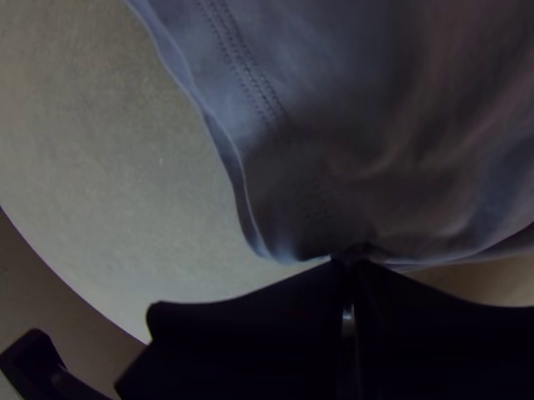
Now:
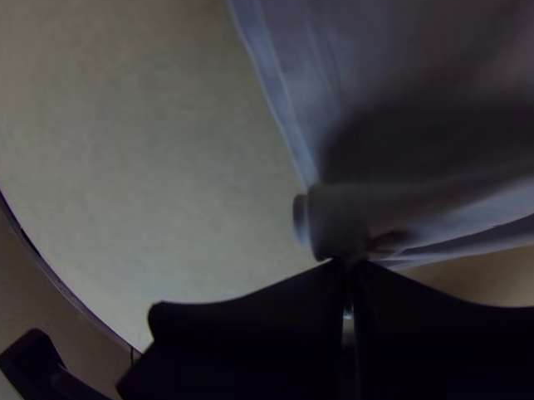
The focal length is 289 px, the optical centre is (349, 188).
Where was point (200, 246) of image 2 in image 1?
[156, 237]
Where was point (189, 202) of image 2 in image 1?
[133, 191]
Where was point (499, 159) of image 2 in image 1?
[485, 96]
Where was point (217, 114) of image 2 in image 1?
[131, 93]
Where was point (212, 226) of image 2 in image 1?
[159, 215]
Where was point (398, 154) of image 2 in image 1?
[331, 101]
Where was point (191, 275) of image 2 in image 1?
[159, 269]
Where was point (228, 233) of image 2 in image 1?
[175, 221]
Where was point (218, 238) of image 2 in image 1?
[168, 227]
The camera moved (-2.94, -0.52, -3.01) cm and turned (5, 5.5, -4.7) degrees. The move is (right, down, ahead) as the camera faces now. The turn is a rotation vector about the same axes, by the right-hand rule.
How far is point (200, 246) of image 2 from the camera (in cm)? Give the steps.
Same point in image 1: (156, 237)
Lens distortion: too large to triangulate
Depth by eye ≈ 13.5 cm
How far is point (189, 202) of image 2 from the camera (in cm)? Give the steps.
Same point in image 1: (133, 191)
Lens distortion: too large to triangulate
Depth by eye ≈ 12.1 cm
